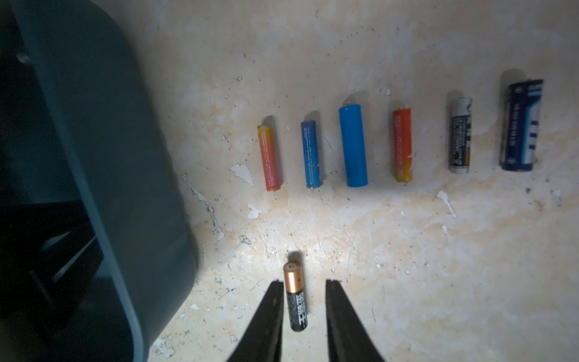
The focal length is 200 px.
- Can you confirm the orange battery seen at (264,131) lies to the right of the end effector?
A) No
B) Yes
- A) No
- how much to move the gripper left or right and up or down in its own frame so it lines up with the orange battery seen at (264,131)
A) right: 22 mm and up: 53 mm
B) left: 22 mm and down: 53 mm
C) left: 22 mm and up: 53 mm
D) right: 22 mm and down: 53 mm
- C) left: 22 mm and up: 53 mm
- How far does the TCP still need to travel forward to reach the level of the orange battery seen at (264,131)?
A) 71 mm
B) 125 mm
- A) 71 mm
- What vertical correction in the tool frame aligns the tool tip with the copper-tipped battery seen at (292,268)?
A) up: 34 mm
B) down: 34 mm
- B) down: 34 mm
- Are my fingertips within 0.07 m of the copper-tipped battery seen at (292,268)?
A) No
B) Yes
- B) Yes
